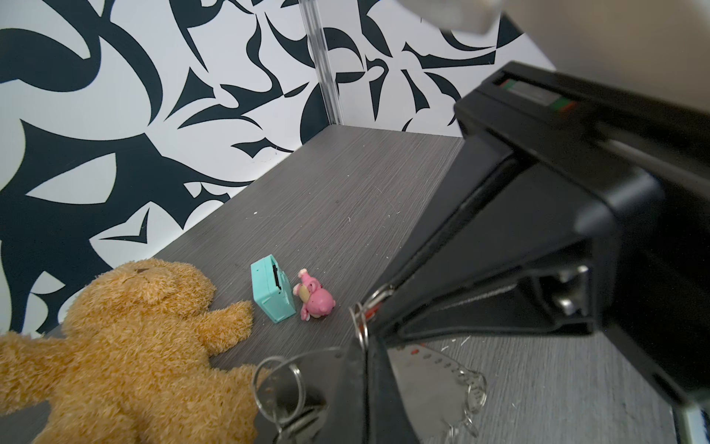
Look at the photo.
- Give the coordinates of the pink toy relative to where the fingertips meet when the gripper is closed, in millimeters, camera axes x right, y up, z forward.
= (-54, -54, 211)
